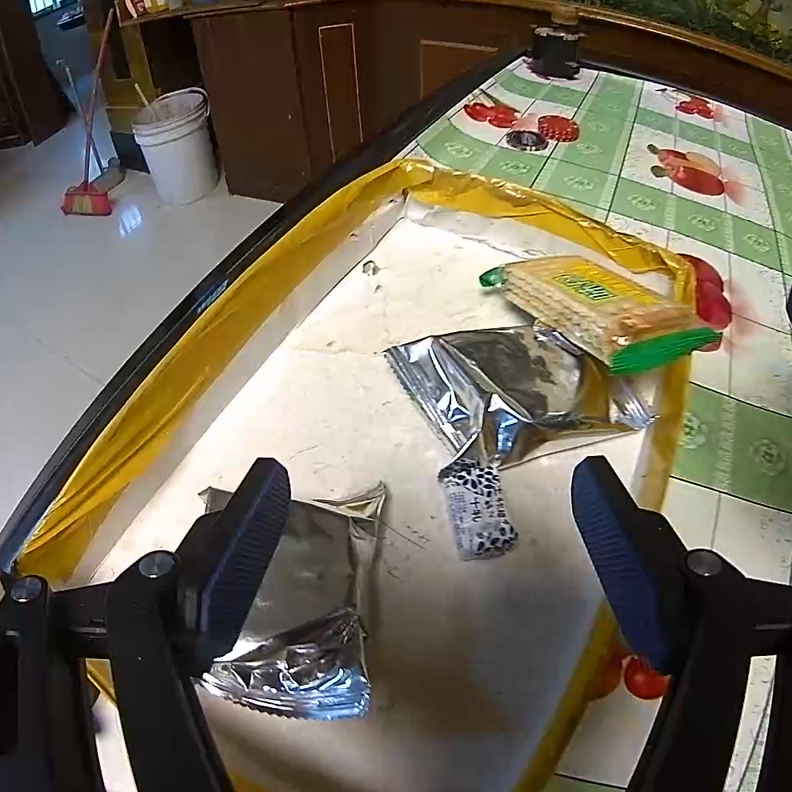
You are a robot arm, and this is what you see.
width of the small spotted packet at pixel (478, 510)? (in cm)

~2.2 cm

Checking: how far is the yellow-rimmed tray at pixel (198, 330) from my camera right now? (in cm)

~19.1 cm

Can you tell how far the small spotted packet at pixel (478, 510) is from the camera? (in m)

~0.172 m

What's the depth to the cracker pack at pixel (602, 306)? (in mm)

~194 mm

